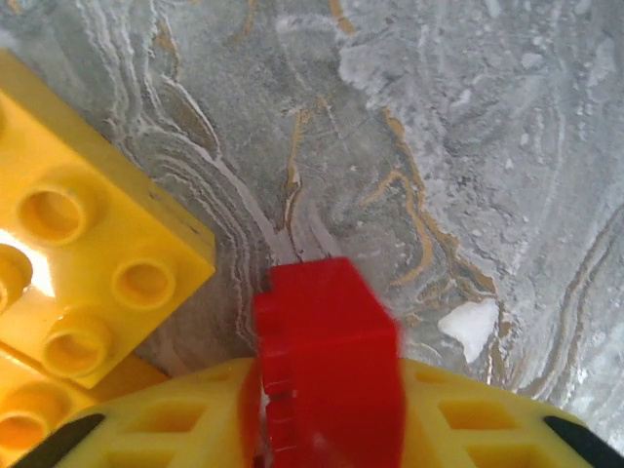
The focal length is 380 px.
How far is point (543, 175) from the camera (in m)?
0.100
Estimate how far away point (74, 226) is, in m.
0.057
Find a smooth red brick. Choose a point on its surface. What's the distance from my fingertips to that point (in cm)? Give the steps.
Where the fingertips would meet: at (322, 378), depth ≈ 9.3 cm
Smooth red brick: at (327, 361), depth ≈ 6.3 cm
Forward = object depth − fingertip depth = 6.3 − 9.3 = -3.0 cm
Right of the fingertips ≈ 0.0 cm
Down from the fingertips ≈ -1.4 cm
Straight-line distance = √(forward² + right² + down²) = √((-3.0)² + 0.0² + (-1.4)²) = 3.3 cm
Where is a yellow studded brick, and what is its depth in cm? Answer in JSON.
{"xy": [88, 263], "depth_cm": 5.9}
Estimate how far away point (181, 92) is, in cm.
7.2
